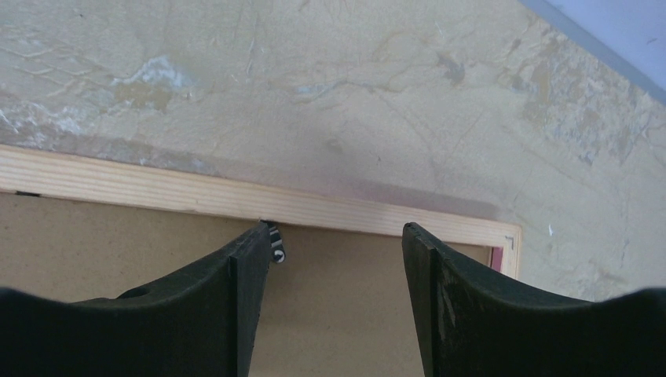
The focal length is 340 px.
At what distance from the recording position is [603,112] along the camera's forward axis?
0.883 feet

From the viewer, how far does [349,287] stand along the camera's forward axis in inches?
7.05

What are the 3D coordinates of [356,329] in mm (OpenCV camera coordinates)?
(9, 72, 181)

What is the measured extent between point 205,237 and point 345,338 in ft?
0.291

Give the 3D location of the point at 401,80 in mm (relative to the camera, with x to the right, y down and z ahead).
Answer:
(36, -66, 198)

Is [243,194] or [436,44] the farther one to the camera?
[436,44]

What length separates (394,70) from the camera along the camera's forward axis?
0.196 m

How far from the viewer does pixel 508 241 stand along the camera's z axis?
8.49 inches

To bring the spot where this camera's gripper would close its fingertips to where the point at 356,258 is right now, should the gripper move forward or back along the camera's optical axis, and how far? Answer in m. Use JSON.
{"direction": "forward", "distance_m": 0.031}

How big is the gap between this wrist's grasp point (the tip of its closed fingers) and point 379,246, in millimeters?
45

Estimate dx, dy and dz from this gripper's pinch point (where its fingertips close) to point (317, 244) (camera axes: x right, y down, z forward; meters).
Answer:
(-0.009, 0.010, 0.023)

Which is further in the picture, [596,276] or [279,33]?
[596,276]

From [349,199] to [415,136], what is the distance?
0.058 meters

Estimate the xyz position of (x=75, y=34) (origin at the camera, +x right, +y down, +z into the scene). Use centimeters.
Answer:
(-10.9, -6.6, 13.9)

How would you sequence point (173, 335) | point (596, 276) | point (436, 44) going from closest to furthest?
point (173, 335) → point (436, 44) → point (596, 276)

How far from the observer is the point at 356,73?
187 millimetres

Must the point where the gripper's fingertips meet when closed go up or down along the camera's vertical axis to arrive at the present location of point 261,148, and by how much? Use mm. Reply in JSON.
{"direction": "up", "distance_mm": 37}

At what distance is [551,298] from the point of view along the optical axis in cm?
6.9

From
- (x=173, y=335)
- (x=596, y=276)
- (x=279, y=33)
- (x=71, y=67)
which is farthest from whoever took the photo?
(x=596, y=276)

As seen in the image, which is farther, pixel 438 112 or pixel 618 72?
pixel 618 72

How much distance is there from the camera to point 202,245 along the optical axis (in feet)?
0.496

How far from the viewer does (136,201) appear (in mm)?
138

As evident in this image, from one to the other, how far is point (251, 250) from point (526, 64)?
229 mm

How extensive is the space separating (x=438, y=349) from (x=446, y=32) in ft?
0.617

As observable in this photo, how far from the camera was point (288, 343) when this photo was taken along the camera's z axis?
16.6 centimetres

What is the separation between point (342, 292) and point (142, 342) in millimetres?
130

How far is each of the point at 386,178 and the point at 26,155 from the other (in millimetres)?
158
